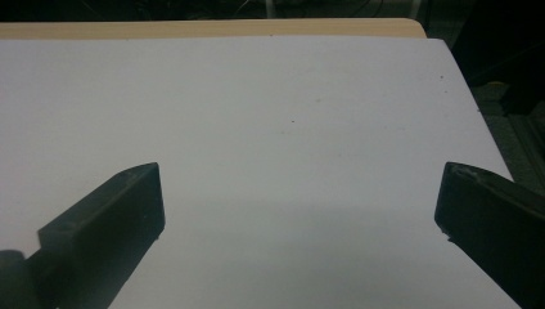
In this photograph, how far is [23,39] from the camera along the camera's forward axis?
0.43 metres

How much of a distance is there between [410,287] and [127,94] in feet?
1.01

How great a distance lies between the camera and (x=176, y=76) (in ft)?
1.03

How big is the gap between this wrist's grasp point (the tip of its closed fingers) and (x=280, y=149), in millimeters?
116

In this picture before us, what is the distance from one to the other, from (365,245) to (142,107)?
0.24 metres

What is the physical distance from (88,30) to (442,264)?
1.936 feet

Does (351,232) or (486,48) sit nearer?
(351,232)

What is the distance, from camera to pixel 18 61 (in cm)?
37.9

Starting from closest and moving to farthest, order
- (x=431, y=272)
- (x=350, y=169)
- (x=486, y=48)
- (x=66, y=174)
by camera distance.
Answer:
1. (x=431, y=272)
2. (x=350, y=169)
3. (x=66, y=174)
4. (x=486, y=48)

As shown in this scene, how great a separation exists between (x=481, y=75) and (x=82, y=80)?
1.18m

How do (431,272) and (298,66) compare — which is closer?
(431,272)

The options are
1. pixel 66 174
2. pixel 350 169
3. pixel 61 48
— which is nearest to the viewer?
pixel 350 169

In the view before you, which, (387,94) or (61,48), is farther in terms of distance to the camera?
(61,48)

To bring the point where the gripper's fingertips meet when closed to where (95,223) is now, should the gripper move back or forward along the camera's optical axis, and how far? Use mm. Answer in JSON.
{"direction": "back", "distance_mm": 53}

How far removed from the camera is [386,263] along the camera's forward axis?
6.39 inches

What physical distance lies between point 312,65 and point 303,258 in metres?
0.21

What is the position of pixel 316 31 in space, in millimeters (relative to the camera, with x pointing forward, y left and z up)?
(395, -64, 174)

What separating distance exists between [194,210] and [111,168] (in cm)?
9.0

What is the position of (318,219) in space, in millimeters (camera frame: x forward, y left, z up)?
(185, -30, -43)

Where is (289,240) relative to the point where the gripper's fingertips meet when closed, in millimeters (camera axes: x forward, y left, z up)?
(65, -2, -48)

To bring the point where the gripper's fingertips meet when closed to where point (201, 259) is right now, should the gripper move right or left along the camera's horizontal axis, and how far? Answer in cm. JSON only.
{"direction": "left", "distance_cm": 5.3}

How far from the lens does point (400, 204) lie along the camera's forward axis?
0.19 metres

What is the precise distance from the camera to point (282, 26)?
0.41 m

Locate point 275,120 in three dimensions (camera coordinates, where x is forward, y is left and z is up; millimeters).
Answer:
(252, -3, 30)

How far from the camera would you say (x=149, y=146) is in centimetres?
24.5

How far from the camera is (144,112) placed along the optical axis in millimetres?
277

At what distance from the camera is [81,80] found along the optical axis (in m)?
0.33
